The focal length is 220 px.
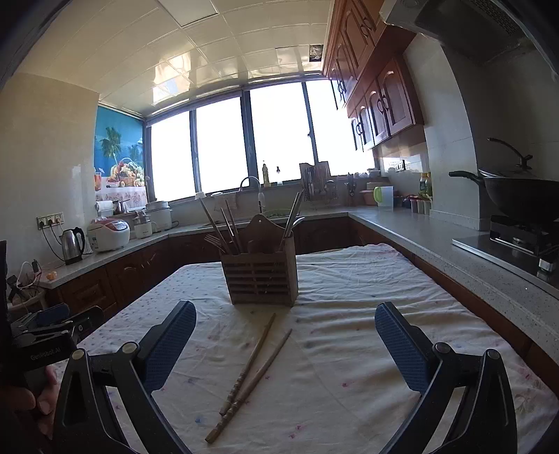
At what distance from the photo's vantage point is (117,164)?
1686 millimetres

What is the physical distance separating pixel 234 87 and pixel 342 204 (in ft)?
5.934

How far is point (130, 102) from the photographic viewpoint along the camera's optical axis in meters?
1.579

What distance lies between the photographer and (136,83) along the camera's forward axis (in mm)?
1280

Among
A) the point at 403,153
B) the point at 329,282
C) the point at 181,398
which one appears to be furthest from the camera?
the point at 403,153

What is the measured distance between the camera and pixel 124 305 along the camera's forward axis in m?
1.039

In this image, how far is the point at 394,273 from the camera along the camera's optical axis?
1.631 ft

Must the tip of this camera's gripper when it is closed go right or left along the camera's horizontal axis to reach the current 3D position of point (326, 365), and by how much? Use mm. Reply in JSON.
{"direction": "right", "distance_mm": 56}

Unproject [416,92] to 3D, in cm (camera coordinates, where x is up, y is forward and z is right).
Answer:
(73.1, 72.8, 65.7)

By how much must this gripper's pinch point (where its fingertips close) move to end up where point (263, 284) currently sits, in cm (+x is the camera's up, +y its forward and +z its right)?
(-5.5, 30.6, -4.4)

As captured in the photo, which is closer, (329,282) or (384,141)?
(329,282)

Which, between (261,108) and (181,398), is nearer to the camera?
(181,398)

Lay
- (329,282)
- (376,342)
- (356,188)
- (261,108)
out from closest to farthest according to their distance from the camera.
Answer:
1. (376,342)
2. (329,282)
3. (356,188)
4. (261,108)

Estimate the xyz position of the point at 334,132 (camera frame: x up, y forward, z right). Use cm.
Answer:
(114.7, 205.7, 54.4)

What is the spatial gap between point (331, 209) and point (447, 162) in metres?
1.067

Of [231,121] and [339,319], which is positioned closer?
[339,319]

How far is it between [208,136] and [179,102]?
26.46 inches

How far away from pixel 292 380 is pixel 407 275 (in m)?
0.388

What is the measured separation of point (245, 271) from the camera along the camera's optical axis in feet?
1.443

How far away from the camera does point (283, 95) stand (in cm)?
201.5

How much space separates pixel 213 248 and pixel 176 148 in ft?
4.963

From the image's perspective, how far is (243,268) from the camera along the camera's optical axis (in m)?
0.440

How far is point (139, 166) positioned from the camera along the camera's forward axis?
2.071 m

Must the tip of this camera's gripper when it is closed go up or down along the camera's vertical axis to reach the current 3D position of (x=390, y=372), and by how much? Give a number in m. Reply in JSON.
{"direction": "down", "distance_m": 0.129}

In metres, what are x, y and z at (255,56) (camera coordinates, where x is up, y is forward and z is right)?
(1.709, 1.445, -0.262)

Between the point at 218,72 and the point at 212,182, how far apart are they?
4.126 ft

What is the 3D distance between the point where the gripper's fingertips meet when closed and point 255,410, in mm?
171
